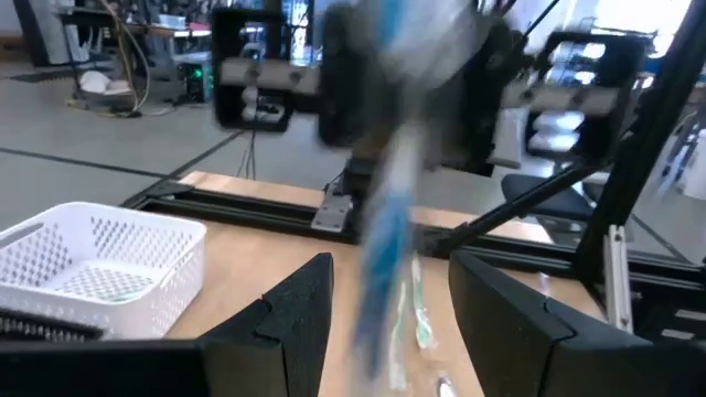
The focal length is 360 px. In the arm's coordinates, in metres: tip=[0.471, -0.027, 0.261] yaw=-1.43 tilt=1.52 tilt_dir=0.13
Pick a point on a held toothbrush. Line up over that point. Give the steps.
Held toothbrush: at (384, 243)
Spot straight below the gripper: (389, 264)
Error right in the image ≈ -0.003 m
Error up in the image ≈ -0.009 m, after correcting for the viewing angle (in raw pixels, the point is above the landing spot)
Image right, in the arm's axes = (cos(yaw), sin(yaw)) = (cos(-1.43), sin(-1.43)) = (0.140, -0.990)
Image up, in the arm's axes = (-sin(yaw), cos(yaw)) = (0.990, 0.140)
Move = error right · image right + error up · image up = -0.003 · (0.140, -0.990) + (-0.009) · (0.990, 0.140) = (-0.009, 0.002) m
Goal = tip + move = (0.471, -0.027) + (-0.009, 0.002) = (0.462, -0.025) m
Length of the move = √((-0.009)² + 0.002²) = 0.009 m
Lined up to begin with (within 0.02 m)? 0.009 < 0.02, so yes
